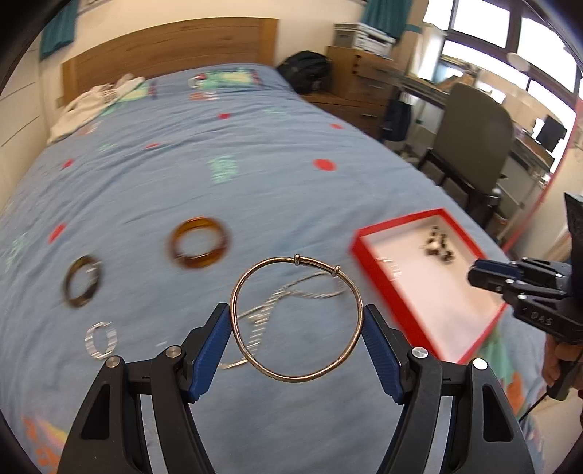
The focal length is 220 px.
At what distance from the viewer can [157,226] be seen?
0.268 m

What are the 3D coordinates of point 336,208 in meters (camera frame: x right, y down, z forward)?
(0.063, -0.064, 0.345)

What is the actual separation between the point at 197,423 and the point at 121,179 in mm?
435

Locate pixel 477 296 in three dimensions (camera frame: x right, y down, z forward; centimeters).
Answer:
(28.7, 7.6, 26.5)

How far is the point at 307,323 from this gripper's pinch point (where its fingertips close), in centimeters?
9.5

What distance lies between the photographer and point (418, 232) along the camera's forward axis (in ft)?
1.100

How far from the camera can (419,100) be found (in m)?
1.324

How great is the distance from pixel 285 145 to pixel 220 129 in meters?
0.189

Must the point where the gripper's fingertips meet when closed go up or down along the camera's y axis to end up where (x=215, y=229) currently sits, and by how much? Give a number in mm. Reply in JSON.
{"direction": "up", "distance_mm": 59}

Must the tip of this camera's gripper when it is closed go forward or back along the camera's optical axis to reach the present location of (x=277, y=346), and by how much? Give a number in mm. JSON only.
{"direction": "forward", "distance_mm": 66}

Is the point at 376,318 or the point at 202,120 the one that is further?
the point at 202,120

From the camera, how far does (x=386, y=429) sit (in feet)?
0.496

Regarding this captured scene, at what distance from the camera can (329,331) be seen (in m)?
0.213

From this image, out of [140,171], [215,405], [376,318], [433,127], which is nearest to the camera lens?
[376,318]

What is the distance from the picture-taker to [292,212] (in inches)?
12.74

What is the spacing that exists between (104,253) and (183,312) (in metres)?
0.160

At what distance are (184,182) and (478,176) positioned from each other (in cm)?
113.8

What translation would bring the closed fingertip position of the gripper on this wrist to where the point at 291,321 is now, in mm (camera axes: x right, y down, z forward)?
(-4, 38, 84)

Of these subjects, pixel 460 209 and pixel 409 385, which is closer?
pixel 409 385

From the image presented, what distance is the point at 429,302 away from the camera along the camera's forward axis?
25.4 cm

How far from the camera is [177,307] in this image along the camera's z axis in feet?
0.670

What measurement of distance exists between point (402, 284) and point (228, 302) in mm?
214

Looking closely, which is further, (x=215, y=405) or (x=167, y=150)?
(x=167, y=150)

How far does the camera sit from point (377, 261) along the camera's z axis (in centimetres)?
24.5

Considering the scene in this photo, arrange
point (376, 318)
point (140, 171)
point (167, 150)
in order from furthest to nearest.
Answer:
point (167, 150) → point (140, 171) → point (376, 318)

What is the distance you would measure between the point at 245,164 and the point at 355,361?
373 mm

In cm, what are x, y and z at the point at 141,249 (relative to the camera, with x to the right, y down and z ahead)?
(-19.8, 0.2, 23.9)
